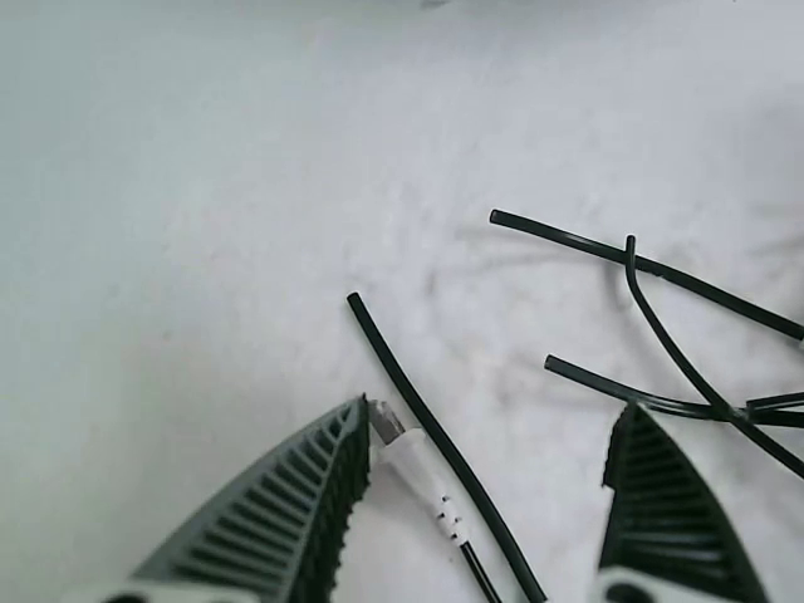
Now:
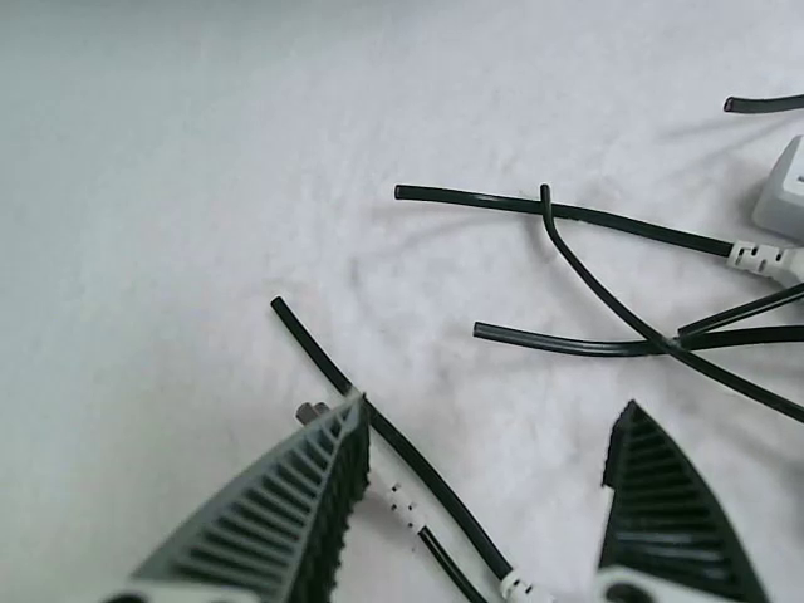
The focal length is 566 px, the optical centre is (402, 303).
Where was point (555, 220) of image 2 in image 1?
[637, 272]
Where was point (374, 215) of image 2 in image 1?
[459, 232]
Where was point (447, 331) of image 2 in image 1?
[515, 357]
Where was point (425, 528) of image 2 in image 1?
[467, 542]
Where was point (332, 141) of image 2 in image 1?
[428, 155]
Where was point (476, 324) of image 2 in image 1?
[549, 357]
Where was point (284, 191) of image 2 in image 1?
[375, 194]
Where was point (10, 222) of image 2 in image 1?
[108, 172]
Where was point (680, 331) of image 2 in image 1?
[748, 403]
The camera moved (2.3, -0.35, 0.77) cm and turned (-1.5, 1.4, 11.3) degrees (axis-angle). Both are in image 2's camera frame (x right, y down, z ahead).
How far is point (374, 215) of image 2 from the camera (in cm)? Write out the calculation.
Match in image 1: (459, 232)
Lens distortion: small
Corrected for the turn = (459, 232) rotated by (1.5, -1.4, -11.3) degrees = (429, 209)
Disparity in x = 429 − 374 = 55 px
Pixels from centre = 429 − 402 = 27 px
Depth = (focal length × move right − pixels from centre × move ahead) ÷ disparity = (566 × 2.3 − 27 × 0.77) ÷ 55 = (1301.8 − 20.79) ÷ 55 = 1281.01 ÷ 55 = 23.3 cm
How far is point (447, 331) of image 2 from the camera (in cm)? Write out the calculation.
Match in image 1: (515, 357)
Lens distortion: small
Corrected for the turn = (515, 357) rotated by (1.5, -1.4, -11.3) degrees = (507, 320)
Disparity in x = 507 − 447 = 60 px
Pixels from centre = 507 − 402 = 105 px
Depth = (focal length × move right − pixels from centre × move ahead) ÷ disparity = (566 × 2.3 − 105 × 0.77) ÷ 60 = (1301.8 − 80.85) ÷ 60 = 1220.95 ÷ 60 = 20.3 cm
